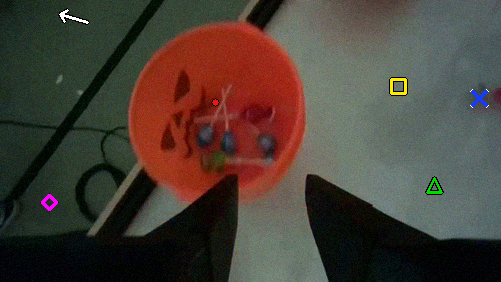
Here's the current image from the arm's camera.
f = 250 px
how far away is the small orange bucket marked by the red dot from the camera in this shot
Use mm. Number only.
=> 306
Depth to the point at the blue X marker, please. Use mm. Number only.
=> 274
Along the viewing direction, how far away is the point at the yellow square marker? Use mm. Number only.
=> 291
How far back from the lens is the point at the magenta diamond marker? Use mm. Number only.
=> 1304
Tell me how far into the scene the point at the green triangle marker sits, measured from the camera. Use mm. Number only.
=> 264
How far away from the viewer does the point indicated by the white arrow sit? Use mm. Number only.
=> 1545
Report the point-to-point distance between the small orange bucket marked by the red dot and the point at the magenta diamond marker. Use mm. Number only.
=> 1469
